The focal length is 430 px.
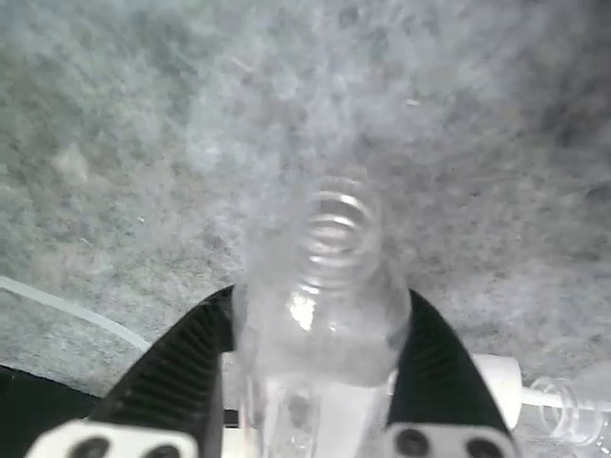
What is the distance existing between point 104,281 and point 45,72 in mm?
74

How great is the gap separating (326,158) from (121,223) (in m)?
0.062

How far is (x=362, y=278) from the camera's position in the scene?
0.112 metres

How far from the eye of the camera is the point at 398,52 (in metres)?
0.081

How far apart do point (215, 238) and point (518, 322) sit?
0.335 feet

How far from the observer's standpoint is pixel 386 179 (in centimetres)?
10.4

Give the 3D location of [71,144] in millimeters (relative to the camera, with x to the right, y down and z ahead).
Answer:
(-55, -20, 104)

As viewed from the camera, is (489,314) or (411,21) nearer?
(411,21)

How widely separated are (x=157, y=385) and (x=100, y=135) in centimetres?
5.8

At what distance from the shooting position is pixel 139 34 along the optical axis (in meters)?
0.083

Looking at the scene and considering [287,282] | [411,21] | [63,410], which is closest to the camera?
[411,21]

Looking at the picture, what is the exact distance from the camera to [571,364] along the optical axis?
6.31 inches

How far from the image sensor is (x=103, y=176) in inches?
4.32

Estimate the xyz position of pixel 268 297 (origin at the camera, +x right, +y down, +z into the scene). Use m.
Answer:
(-0.009, 0.018, 0.114)

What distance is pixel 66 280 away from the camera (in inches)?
5.73

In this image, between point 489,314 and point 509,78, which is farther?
point 489,314

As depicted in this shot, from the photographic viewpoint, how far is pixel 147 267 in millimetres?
137
